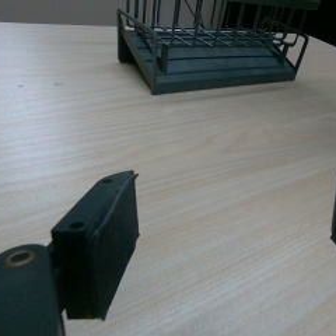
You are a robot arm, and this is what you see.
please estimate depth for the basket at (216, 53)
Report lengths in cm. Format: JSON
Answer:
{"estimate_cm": 39.3}
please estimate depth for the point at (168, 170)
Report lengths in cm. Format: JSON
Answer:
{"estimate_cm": 23.8}
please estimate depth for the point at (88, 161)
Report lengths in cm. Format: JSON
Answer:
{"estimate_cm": 23.6}
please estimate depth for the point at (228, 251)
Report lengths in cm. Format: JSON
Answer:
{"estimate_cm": 18.2}
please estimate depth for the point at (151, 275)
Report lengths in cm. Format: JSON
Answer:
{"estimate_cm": 16.6}
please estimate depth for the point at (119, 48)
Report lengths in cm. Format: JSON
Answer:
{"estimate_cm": 39.2}
